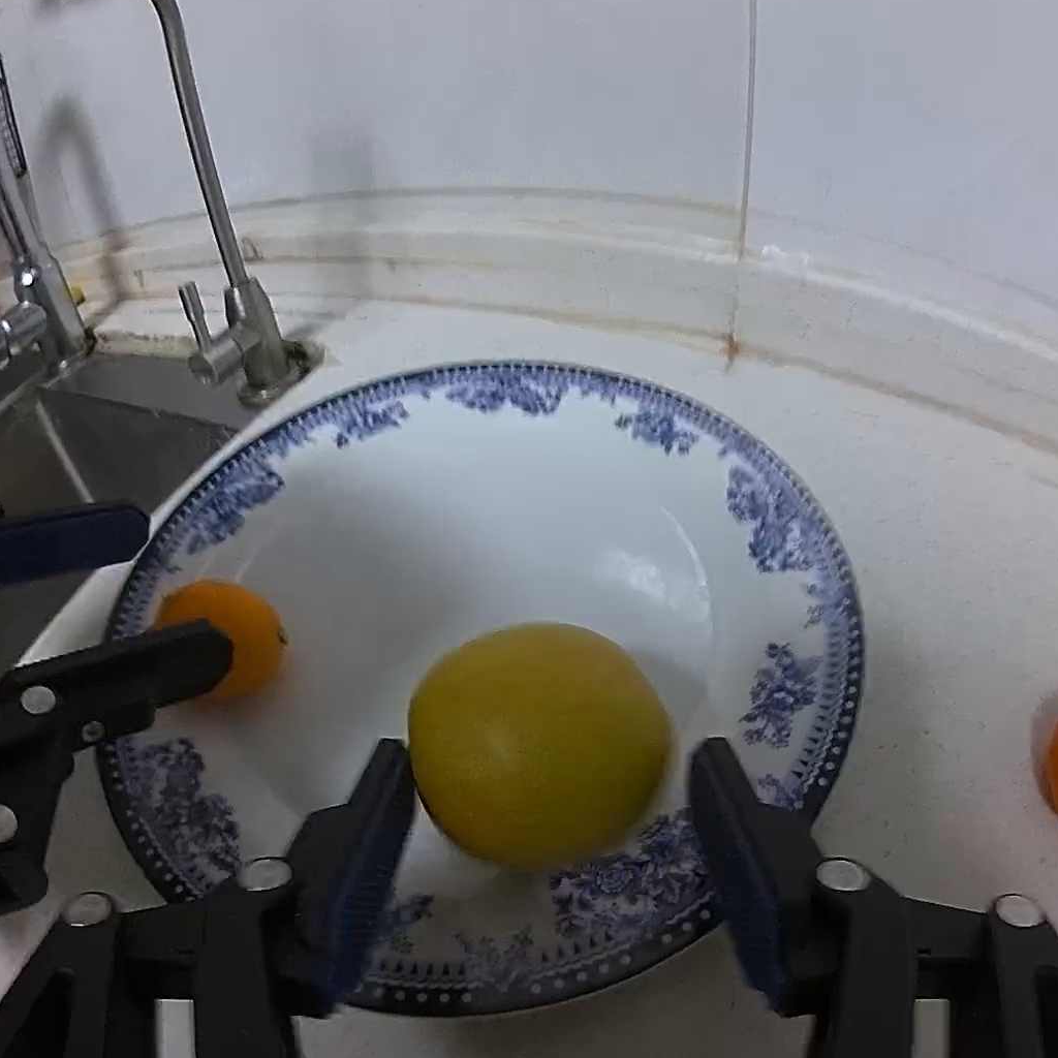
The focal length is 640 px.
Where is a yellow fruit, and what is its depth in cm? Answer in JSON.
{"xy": [538, 744], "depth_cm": 9.0}
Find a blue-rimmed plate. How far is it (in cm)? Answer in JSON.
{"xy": [790, 529], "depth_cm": 17.8}
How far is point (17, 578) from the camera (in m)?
0.123
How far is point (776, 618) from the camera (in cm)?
16.1
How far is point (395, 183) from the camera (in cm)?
29.2
